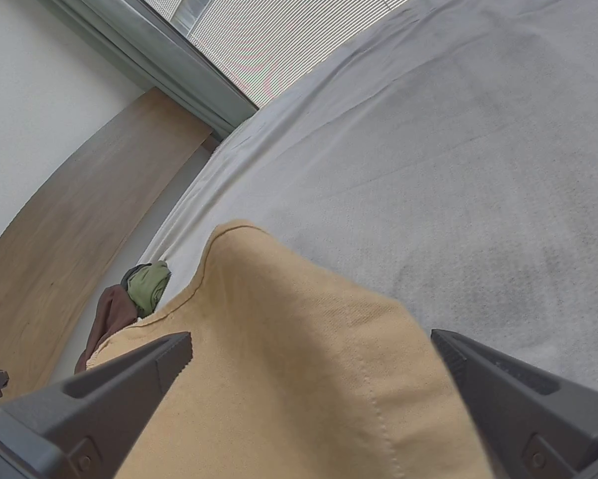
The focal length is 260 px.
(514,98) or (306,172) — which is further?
(306,172)

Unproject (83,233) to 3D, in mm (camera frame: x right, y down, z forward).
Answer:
(-788, 1, 778)

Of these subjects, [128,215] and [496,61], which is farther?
[128,215]

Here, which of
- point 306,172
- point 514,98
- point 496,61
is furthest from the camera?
point 306,172

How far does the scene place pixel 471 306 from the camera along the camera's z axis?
8.6cm

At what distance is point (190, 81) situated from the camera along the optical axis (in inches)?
38.88

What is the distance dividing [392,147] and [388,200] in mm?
56

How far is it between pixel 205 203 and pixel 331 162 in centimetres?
42.2

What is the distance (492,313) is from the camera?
0.08m

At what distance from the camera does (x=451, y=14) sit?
0.818 feet

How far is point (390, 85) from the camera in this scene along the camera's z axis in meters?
0.25

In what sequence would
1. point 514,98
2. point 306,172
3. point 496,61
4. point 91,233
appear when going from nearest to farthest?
point 514,98
point 496,61
point 306,172
point 91,233

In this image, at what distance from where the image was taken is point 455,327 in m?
0.09

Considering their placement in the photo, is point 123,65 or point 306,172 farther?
point 123,65

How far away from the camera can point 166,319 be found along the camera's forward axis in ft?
0.98

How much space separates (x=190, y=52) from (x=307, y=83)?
0.70 m

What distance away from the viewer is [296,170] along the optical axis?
296mm

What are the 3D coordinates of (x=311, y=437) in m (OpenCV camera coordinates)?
(0.005, 0.086, 0.098)

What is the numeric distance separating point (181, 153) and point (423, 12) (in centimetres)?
109.0

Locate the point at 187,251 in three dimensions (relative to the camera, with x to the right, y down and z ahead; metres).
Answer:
(-0.206, 0.025, 0.460)

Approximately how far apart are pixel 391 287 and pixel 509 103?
136mm

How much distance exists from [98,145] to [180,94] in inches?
17.77

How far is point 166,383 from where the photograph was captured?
0.08 m
